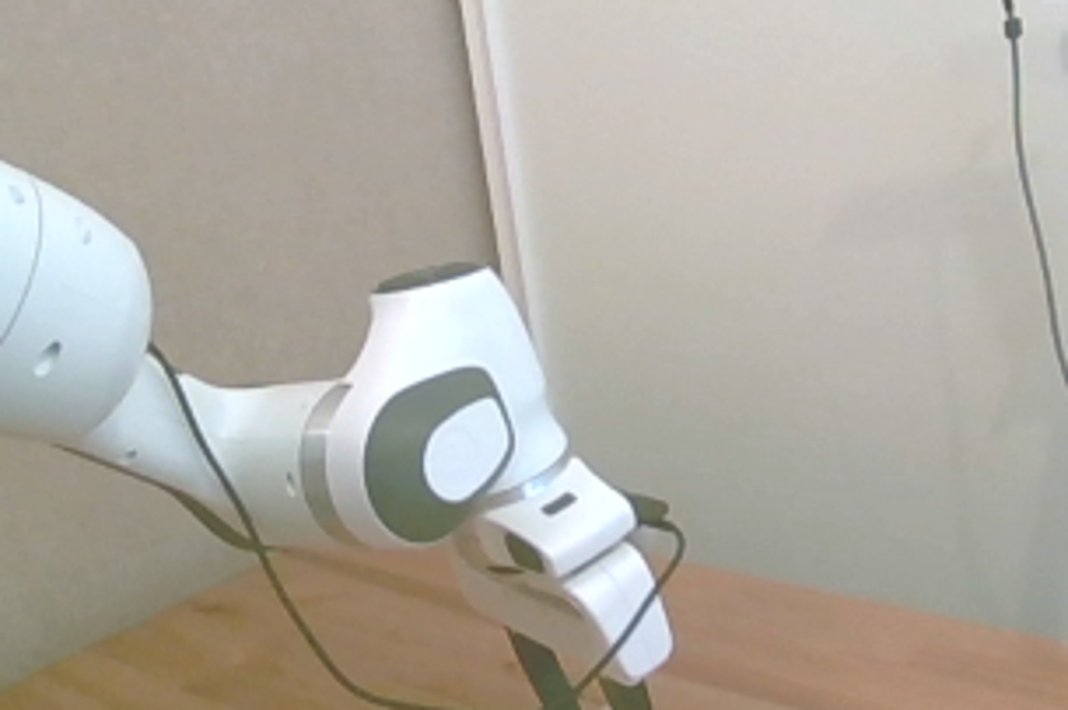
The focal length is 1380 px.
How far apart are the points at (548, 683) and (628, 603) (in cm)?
16.9
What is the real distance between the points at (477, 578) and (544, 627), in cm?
7.5
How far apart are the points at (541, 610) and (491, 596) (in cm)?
6.6
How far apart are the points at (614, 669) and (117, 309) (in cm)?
37.2
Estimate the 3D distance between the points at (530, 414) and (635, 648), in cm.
14.8
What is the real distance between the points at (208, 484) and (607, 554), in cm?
22.8
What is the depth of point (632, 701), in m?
0.845
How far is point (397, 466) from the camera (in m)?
0.708
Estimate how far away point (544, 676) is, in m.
0.926
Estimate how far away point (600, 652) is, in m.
0.807
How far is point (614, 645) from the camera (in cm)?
78.3
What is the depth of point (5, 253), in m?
0.530
